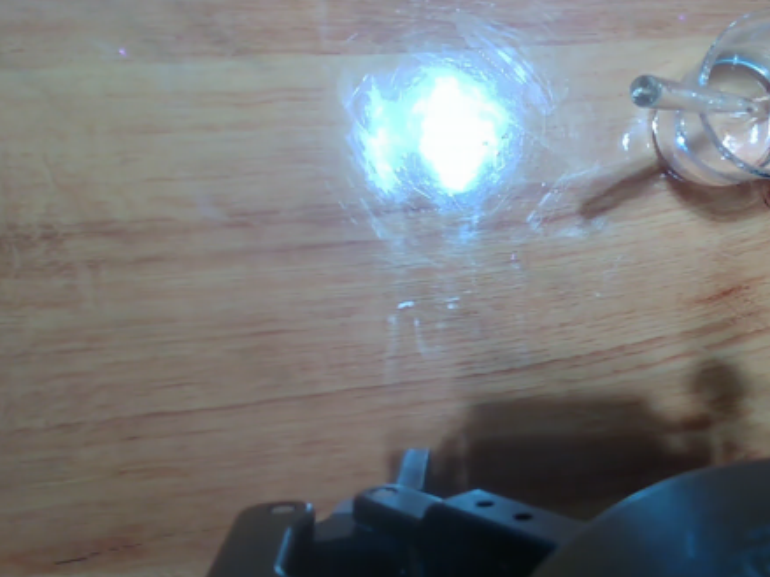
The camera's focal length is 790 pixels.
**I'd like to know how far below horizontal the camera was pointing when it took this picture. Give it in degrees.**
84

